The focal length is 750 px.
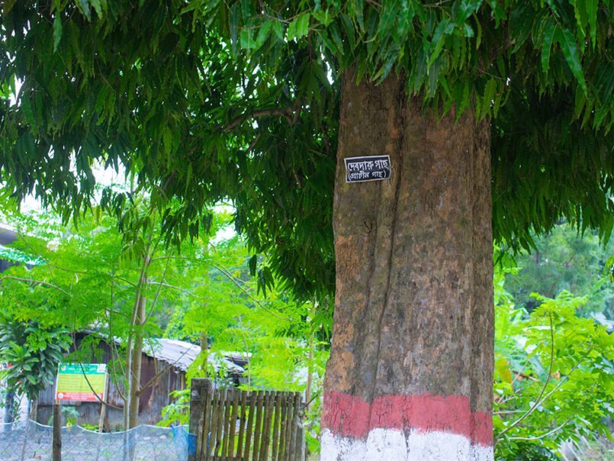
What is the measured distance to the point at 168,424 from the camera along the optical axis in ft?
43.6

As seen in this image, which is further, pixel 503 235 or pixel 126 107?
pixel 503 235

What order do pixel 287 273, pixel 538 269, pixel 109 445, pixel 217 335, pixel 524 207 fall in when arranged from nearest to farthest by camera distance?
pixel 524 207 < pixel 287 273 < pixel 109 445 < pixel 217 335 < pixel 538 269

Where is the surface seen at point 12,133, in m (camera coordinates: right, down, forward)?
(-1.79, -0.59, 4.60)

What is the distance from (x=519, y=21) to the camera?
275 cm

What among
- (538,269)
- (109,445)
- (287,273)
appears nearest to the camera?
(287,273)

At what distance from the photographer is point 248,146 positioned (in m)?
6.21

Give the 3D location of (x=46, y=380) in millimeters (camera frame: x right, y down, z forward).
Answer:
(-5923, 3403, 17210)

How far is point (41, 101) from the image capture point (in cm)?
415

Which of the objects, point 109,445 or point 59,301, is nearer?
point 109,445

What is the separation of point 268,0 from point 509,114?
238 cm

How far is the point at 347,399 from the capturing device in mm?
3337

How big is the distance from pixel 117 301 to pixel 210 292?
1.39 meters

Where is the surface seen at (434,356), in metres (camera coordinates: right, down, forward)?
(0.53, 0.53, 3.15)

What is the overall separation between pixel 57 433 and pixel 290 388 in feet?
13.9

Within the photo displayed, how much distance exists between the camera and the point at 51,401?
64.6 feet

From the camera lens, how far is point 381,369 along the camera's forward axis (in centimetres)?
322

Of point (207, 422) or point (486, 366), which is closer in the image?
point (486, 366)

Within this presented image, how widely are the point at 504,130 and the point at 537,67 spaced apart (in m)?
1.61

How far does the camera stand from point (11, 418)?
1575 centimetres

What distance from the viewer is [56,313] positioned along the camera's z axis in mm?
10825

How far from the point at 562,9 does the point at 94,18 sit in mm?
2103

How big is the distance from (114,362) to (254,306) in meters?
2.61
